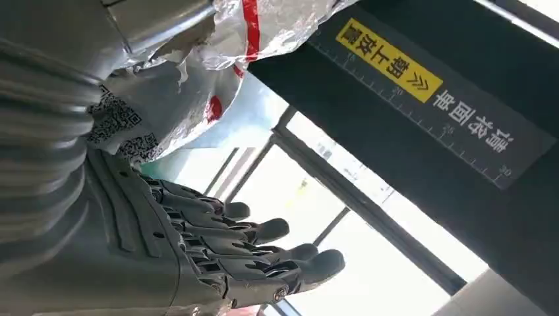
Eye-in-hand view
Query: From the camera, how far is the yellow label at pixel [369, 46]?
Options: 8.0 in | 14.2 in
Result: 8.0 in
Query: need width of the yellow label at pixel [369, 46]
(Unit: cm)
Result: 1.9 cm.
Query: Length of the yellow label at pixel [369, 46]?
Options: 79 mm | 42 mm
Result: 79 mm
